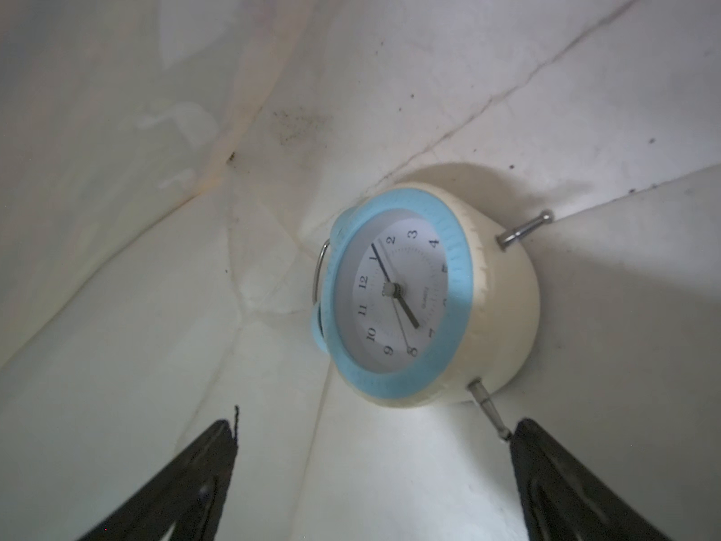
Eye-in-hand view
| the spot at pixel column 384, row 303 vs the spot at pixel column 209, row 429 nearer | The spot at pixel column 209, row 429 |
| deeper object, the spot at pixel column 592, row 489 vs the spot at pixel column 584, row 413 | The spot at pixel column 584, row 413 |
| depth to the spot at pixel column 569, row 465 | 72 millimeters |
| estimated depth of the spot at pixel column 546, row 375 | 118 millimeters |
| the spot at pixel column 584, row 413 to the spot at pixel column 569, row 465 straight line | 45 millimeters |
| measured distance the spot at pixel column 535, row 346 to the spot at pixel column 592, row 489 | 65 millimeters |
